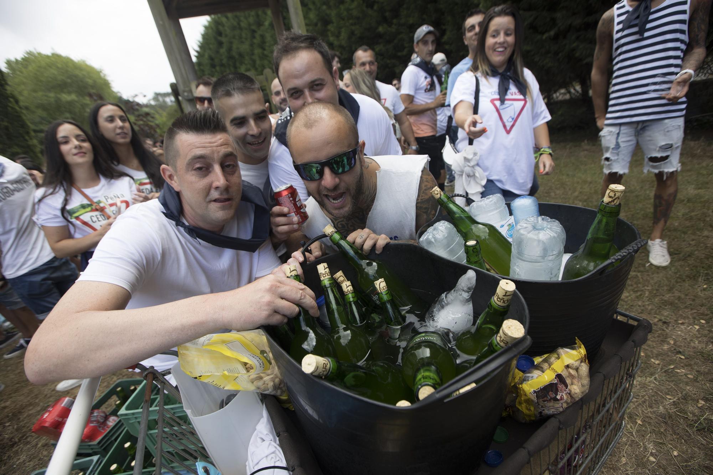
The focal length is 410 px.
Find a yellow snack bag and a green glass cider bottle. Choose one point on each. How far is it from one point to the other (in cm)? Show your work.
Yellow snack bag: at (234, 362), depth ~ 76.8 cm
Green glass cider bottle: at (360, 377), depth ~ 73.4 cm
Difference in the image plane ~ 23.8 cm
Depth difference = 76.8 - 73.4 = 3.4 cm
Straight-line distance = sqrt(difference in the image plane**2 + depth difference**2) = sqrt(23.8**2 + 3.4**2) = 24.0 cm
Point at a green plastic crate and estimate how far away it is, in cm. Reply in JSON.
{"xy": [114, 429], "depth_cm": 143.3}
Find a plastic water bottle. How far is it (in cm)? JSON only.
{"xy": [537, 249], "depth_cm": 78.4}
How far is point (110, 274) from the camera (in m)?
0.938
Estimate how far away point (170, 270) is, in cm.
117.4
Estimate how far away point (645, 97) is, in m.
1.994
